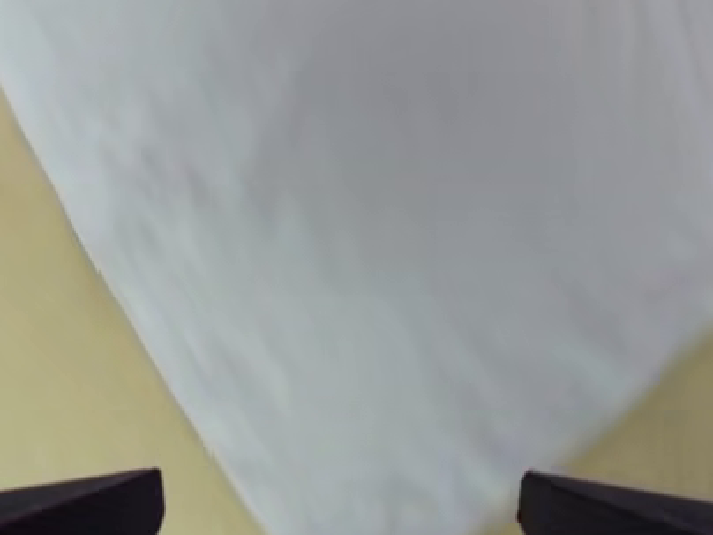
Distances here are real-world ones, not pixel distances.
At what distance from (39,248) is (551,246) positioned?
0.944 feet

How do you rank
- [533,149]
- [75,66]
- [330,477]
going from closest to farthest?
[330,477]
[75,66]
[533,149]

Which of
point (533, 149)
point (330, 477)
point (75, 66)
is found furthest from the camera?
point (533, 149)

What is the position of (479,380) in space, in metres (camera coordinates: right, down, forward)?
(0.066, 0.060, 0.317)

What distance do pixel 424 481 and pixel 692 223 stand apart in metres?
0.26

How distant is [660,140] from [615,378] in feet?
0.60

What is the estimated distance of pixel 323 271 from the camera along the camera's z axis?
31.8 centimetres

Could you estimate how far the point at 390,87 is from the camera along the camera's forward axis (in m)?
0.36

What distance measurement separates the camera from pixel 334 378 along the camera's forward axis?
0.30 metres

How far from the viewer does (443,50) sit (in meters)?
0.38

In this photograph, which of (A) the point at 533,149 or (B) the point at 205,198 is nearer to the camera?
(B) the point at 205,198

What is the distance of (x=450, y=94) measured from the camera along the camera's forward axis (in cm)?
36.6

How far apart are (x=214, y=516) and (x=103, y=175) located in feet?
0.62

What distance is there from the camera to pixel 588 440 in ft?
1.05

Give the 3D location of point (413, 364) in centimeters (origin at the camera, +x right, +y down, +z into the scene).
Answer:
(3.0, 5.0, 31.3)

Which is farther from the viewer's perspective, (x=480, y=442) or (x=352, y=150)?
(x=352, y=150)

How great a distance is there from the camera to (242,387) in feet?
0.96

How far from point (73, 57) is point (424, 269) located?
0.24 meters

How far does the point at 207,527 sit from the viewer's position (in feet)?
0.89

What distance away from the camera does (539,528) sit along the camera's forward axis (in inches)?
3.81

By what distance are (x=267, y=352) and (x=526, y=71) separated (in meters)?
0.25

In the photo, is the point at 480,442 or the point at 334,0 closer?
the point at 480,442

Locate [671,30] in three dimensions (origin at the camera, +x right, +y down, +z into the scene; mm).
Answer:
(263, -205, 438)
